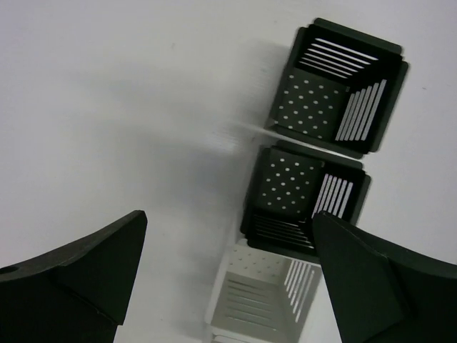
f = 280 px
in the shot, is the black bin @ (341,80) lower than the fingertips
no
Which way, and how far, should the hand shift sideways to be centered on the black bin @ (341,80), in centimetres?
11.7 cm to the right
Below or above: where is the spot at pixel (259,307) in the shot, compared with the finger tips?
below
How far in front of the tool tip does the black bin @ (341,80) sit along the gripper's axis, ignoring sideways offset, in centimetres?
18.3 cm
